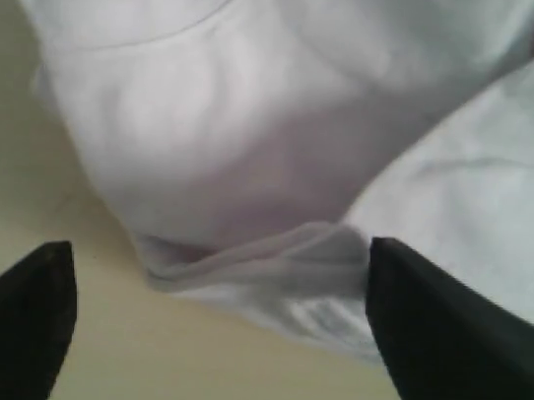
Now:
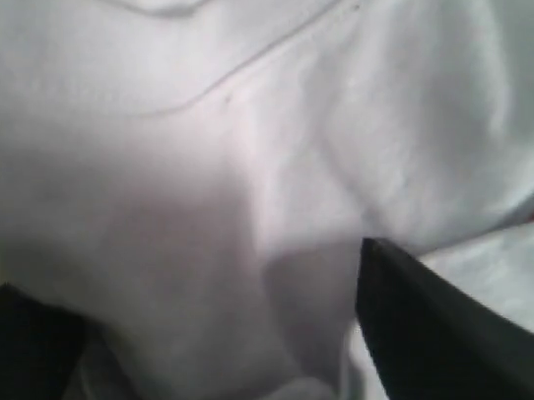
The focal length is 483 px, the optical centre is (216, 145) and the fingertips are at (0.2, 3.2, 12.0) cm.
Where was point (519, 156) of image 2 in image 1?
[475, 10]
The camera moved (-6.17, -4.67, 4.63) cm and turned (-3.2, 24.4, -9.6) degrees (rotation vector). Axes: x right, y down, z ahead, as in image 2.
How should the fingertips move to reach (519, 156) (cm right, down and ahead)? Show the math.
Same point in image 1: (475, 10)
Lens distortion: small
Corrected for the turn = (475, 10) rotated by (3.2, -24.4, 9.6) degrees = (269, 23)
Shift in x = 269 - 519 = -250 px
Pixels from centre = 269 - 216 = 53 px
Depth = (focal length * move right - pixels from centre * move ahead) / shift = (483 * (-6.17) - 53 * 4.63) / (-250) = (-2980.11 - 245.39) / (-250) = -3225.5 / (-250) = 12.9 cm
Right of the camera = (x - centre x) * depth / focal length = (519 - 216) * 12.9 / 483 = 8.1 cm
Down from the camera = (y - centre y) * depth / focal length = (156 - 145) * 12.9 / 483 = 0.3 cm
Offset = (right, down, depth) - fingertips = (8.1, 0.3, 12.9) - (0.2, 3.2, 12.0) = (7.9, -2.9, 0.9) cm
Would the fingertips close on that exact spot? no
